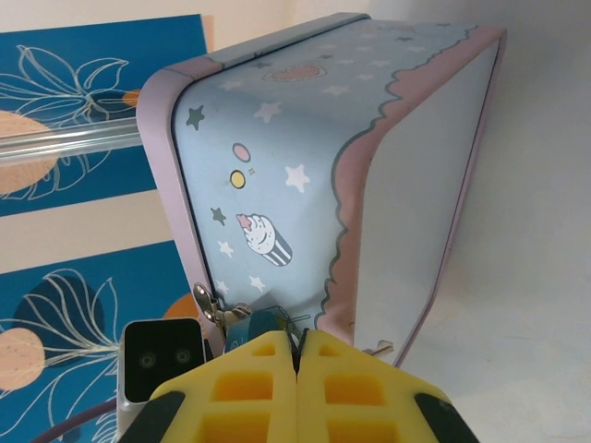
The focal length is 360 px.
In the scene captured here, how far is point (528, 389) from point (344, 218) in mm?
179

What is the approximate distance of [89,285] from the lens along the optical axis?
666mm

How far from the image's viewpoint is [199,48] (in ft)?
1.826

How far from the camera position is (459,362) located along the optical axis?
251mm

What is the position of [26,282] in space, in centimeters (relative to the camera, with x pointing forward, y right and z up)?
(65.6, -48.7, -11.5)

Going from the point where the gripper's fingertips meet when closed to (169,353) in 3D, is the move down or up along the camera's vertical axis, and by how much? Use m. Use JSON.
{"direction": "down", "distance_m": 0.038}

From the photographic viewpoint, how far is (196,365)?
0.640 ft

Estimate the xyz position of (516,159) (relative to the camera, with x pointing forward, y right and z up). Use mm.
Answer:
(166, 104, 28)

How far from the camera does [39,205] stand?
685mm

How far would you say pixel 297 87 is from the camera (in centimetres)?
9.8

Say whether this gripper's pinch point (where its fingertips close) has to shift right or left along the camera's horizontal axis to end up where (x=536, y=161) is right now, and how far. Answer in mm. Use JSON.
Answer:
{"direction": "right", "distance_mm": 105}

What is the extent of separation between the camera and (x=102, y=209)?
696 millimetres

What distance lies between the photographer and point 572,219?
5.73 inches

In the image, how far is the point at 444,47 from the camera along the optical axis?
12.2cm

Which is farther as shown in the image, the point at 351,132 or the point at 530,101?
the point at 530,101

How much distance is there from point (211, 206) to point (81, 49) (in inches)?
21.03

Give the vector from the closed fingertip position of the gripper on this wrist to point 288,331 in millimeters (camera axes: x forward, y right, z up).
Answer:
(21, -3, -1)

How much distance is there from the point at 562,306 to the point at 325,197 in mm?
142

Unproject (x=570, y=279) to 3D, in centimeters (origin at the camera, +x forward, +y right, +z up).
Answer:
(15.2, 11.8, -2.5)

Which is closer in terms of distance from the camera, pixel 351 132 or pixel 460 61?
pixel 351 132

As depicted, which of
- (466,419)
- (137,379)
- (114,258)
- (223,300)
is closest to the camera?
(223,300)

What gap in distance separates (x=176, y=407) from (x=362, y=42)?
4.91 inches

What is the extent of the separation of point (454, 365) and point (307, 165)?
238mm

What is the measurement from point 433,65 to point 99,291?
70.8 cm

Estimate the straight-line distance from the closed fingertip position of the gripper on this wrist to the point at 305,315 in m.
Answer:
0.014

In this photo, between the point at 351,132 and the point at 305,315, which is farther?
the point at 305,315

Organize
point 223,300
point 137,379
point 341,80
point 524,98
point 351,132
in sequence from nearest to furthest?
point 351,132 < point 341,80 < point 223,300 < point 524,98 < point 137,379
